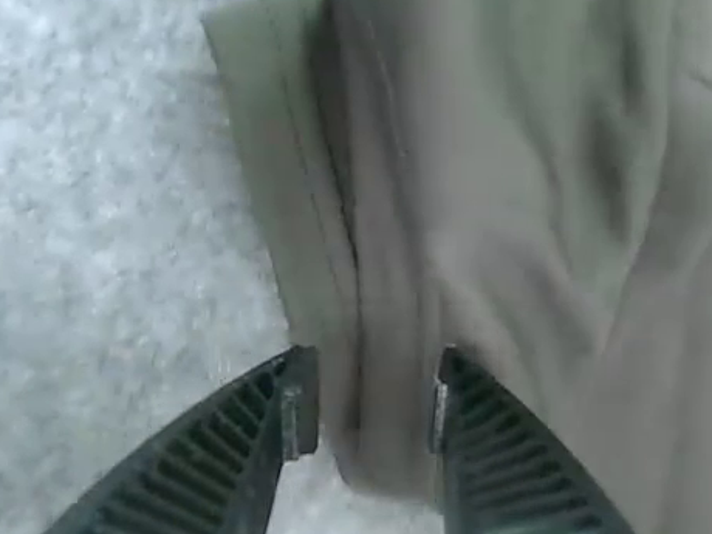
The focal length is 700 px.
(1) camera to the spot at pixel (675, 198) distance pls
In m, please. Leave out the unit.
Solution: 0.139
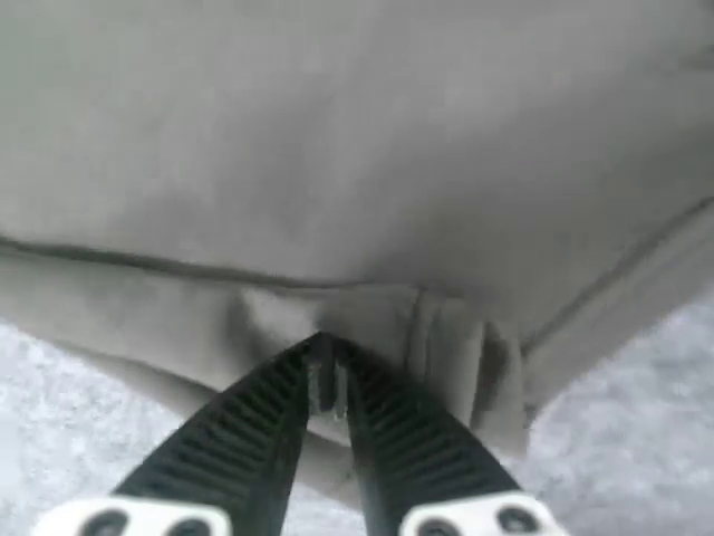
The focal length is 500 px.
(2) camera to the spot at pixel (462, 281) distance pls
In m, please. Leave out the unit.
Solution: 0.118
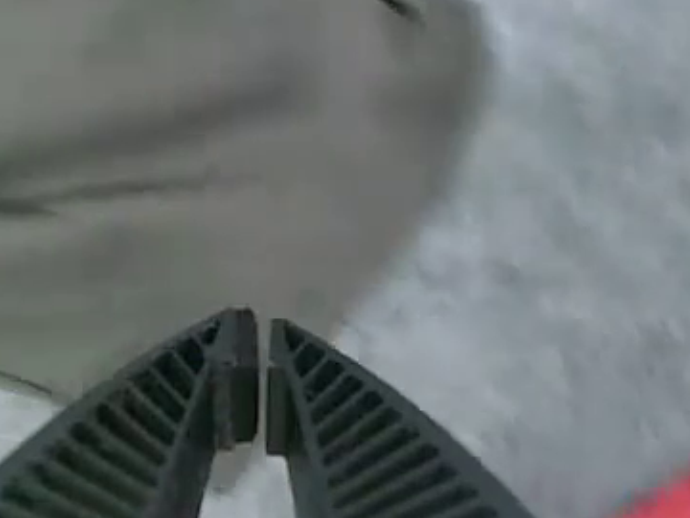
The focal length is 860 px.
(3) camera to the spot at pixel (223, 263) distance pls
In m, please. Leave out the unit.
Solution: 0.250
